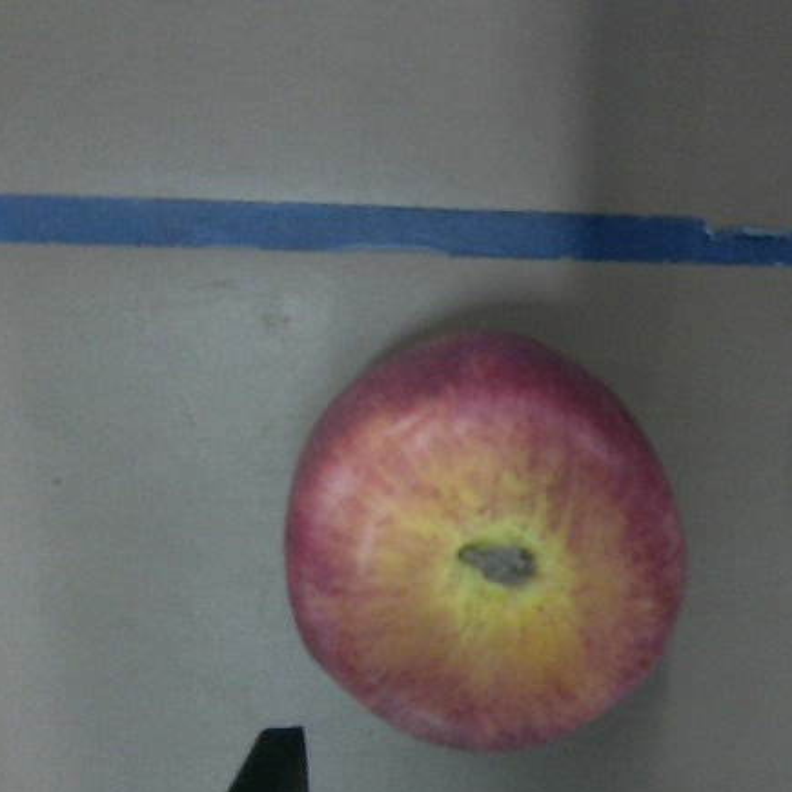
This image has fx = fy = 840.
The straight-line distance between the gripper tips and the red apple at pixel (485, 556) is 0.046 m.
